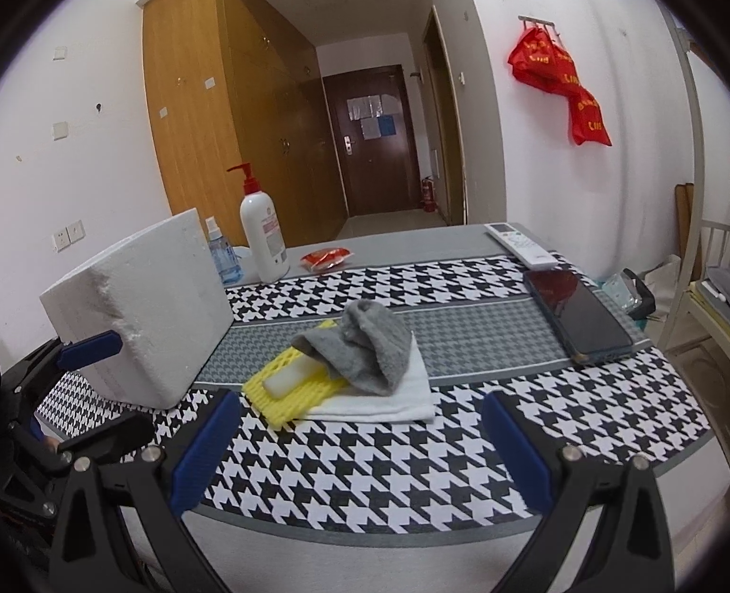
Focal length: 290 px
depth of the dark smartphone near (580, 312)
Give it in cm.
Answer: 23.6 cm.
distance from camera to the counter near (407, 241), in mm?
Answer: 510 mm.
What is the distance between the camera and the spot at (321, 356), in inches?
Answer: 8.8 in.
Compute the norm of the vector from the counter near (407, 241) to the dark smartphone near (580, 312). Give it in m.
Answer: 0.329 m.
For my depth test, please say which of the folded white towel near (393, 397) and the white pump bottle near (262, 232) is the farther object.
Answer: The white pump bottle.
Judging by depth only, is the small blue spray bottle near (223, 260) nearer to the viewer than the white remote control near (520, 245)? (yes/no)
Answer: No.
